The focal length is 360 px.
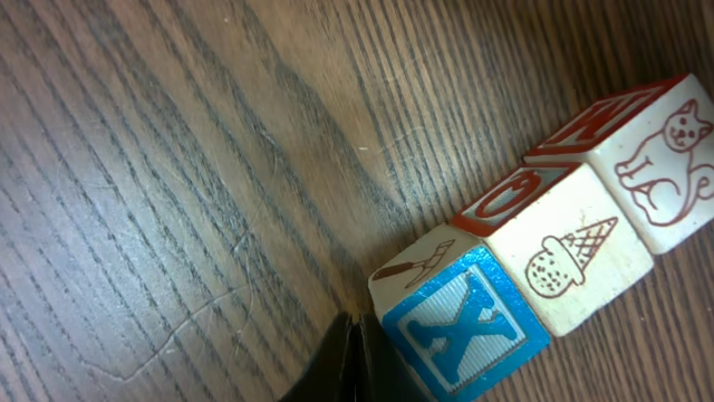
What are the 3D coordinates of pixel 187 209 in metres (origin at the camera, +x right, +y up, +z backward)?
(-0.049, -0.003, -0.107)

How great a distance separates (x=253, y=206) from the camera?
10.8 cm

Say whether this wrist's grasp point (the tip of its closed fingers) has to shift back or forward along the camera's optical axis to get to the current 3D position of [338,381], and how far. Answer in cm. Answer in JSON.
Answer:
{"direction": "back", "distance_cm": 3.4}

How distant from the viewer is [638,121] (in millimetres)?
80

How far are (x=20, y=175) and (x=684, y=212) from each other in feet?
0.56

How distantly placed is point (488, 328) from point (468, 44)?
0.259 ft

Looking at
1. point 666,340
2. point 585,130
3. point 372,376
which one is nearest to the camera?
point 372,376

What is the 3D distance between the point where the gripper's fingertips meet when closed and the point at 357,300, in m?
0.02

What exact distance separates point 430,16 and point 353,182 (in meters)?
0.05

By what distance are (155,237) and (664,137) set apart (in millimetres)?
133

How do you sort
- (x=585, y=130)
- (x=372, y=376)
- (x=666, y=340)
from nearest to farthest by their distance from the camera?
(x=372, y=376)
(x=585, y=130)
(x=666, y=340)

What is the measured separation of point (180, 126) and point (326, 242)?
0.06 m

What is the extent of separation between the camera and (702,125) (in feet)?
0.26

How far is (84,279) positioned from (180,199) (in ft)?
0.12

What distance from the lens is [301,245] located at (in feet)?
0.36

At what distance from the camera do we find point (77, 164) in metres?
0.10

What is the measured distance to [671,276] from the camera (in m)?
0.11

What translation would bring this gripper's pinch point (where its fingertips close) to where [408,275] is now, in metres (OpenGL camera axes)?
(0.014, 0.016, 0.002)

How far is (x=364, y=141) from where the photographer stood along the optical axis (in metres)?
0.11

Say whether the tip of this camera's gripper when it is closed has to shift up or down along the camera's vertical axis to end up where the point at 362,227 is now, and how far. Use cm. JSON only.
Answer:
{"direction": "up", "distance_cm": 2.7}

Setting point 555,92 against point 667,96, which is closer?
point 667,96

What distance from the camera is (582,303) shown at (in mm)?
83

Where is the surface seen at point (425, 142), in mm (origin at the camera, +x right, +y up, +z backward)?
(21, 17, -108)

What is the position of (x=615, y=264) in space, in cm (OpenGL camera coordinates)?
(6.0, -1.5, -8.2)

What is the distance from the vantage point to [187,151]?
10.5 centimetres

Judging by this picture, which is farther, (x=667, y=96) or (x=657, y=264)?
(x=657, y=264)
